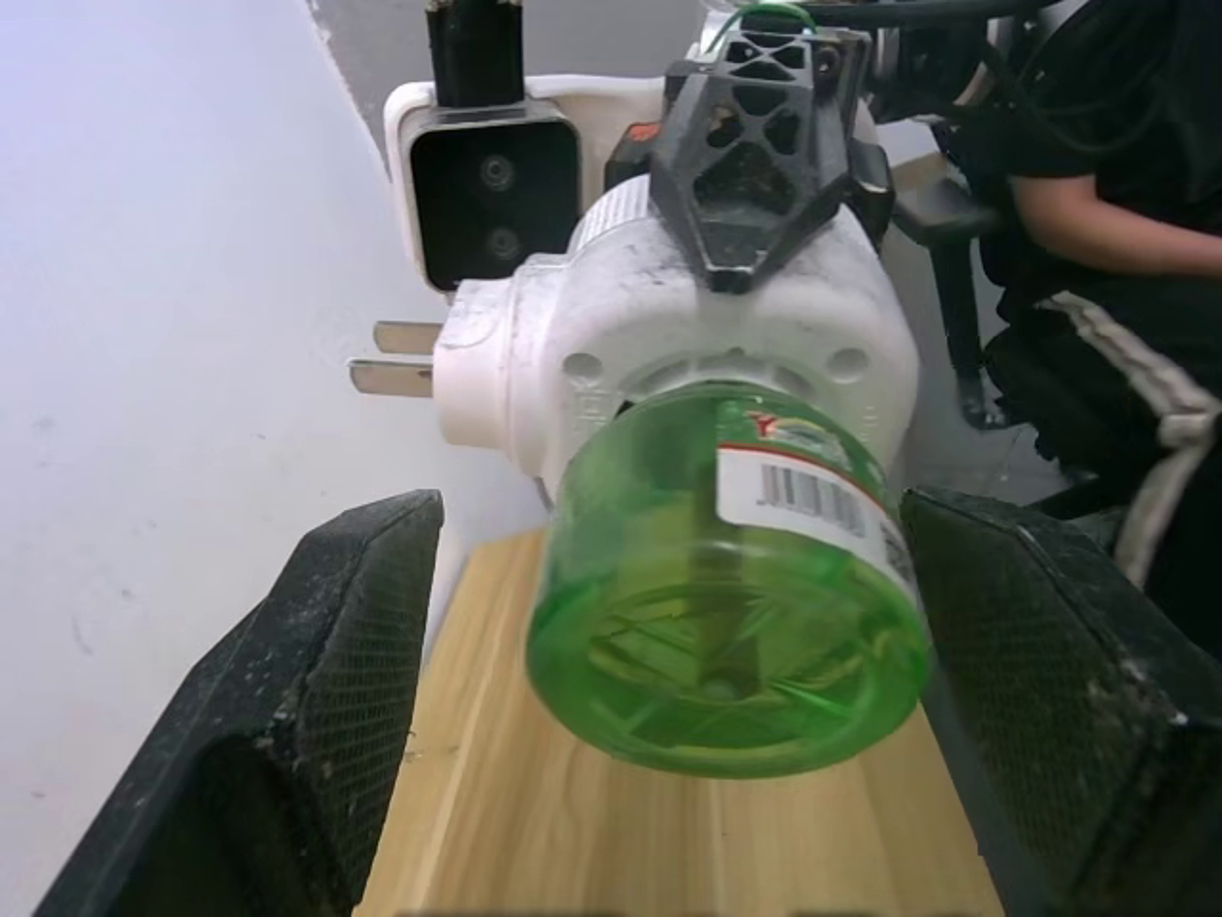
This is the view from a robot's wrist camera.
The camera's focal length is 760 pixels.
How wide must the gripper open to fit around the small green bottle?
0.041m.

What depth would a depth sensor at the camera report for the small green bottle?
0.079m.

